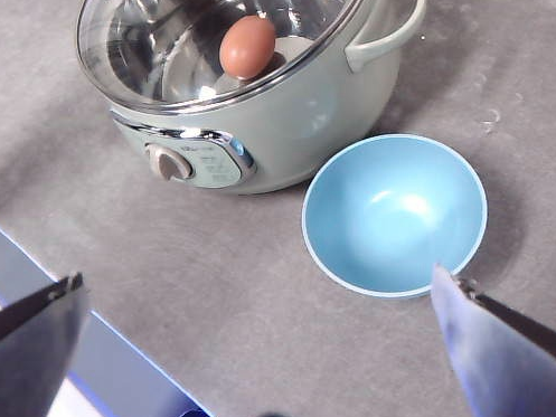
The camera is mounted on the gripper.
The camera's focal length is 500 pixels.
Question: From the tips of the fingers, how far forward along the approach axis is the lid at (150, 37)?
Answer: 0.363 m.

Question: Tell me how to nudge the arm so it's aiming right at the lid.
Answer: Move 0.103 m to the left and 0.035 m up to align with the lid.

Question: Determine whether the brown egg is positioned to the right of the gripper in the frame. (Y/N)
Answer: N

